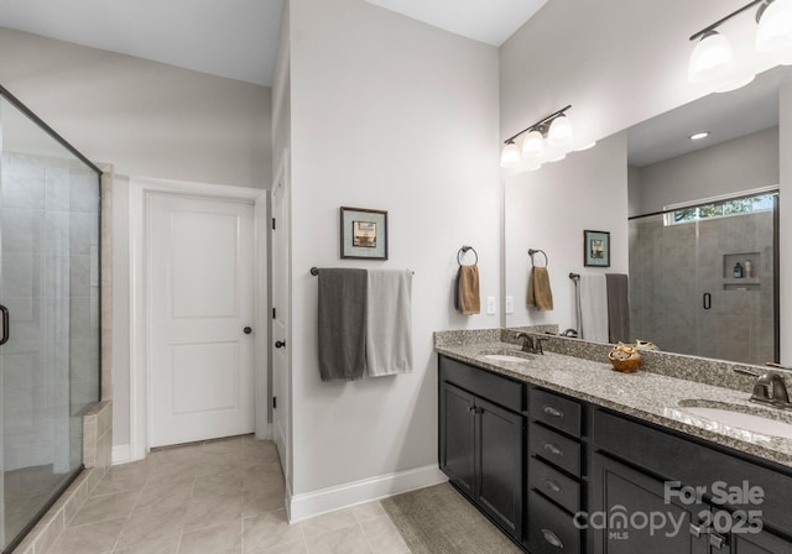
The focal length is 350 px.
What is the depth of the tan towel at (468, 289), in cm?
236.7
